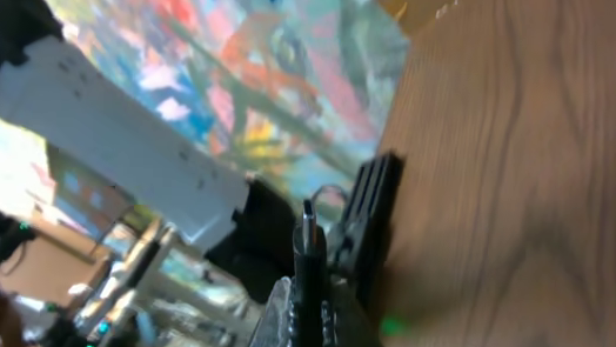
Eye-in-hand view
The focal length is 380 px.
Is pixel 274,69 in front of pixel 594,304, as seen from the camera?
[A] No [B] Yes
[A] No
Is pixel 377,112 farther from the camera than pixel 456,207, or is it the other way around?
[A] pixel 377,112 [B] pixel 456,207
[A] pixel 377,112
I'd like the distance from the camera to pixel 568,172.
[A] 21 cm [B] 30 cm
[B] 30 cm
Answer this for the image: pixel 582,198 closer to the camera than pixel 535,147?
[A] No [B] Yes
[B] Yes
If I drew a straight line from pixel 274,69 to pixel 582,198, how long would it be?
[A] 82 cm [B] 176 cm
[A] 82 cm
Find the real distance, not the image one, between pixel 377,112 and pixel 594,304.
[A] 20 cm [B] 40 cm [C] 78 cm [D] 10 cm
[C] 78 cm
